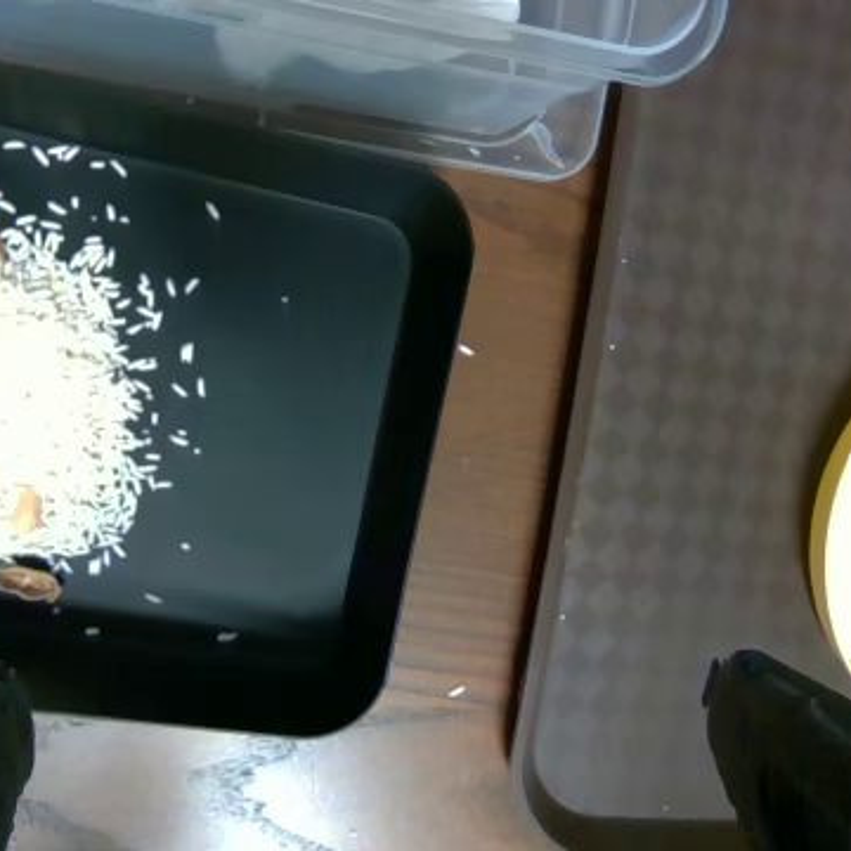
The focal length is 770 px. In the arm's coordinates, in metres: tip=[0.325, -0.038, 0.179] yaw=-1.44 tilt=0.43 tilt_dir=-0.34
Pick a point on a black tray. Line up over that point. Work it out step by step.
Black tray: pixel (327, 258)
Spot straight below the gripper: (253, 482)
Offset right in the image ≈ 0.026 m
Offset up in the image ≈ 0.079 m
Image right, in the arm's axes = (cos(yaw), sin(yaw)) = (cos(-1.44), sin(-1.44)) = (0.130, -0.991)
Image up, in the arm's axes = (-sin(yaw), cos(yaw)) = (0.991, 0.130)
Move = offset right × image right + offset up × image up = 0.026 × (0.130, -0.991) + 0.079 × (0.991, 0.130) = (0.082, -0.015) m
Target = tip + move = (0.325, -0.038) + (0.082, -0.015) = (0.407, -0.053) m
Length of the move = √(0.082² + (-0.015)²) = 0.083 m
Lined up before moving (within 0.02 m)? 0.083 ≥ 0.02, so no
